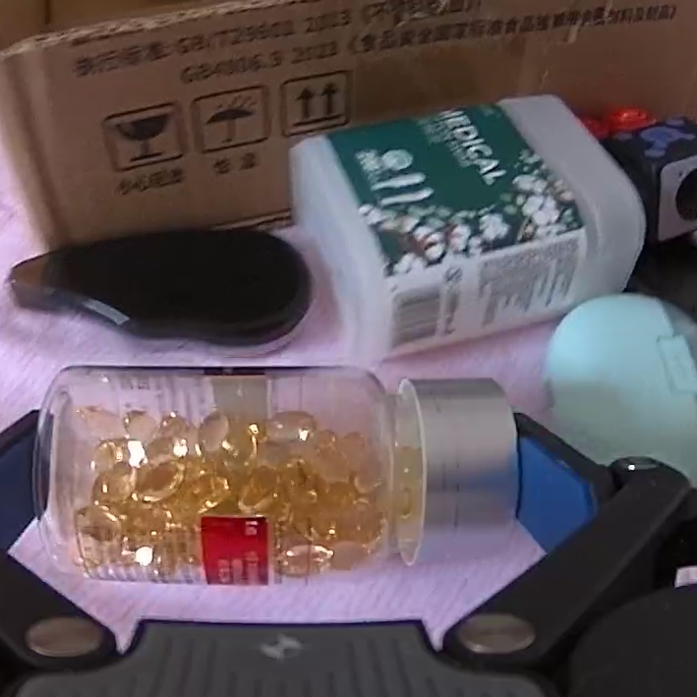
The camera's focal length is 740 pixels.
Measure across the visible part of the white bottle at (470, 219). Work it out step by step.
True size ≈ 6.3 cm
Edges: (444, 111), (497, 331)
Size in the image = √((497 - 444)² + (331 - 111)²) = 226 px
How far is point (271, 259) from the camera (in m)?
0.21
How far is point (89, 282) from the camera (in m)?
0.20
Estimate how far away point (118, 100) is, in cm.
18.5
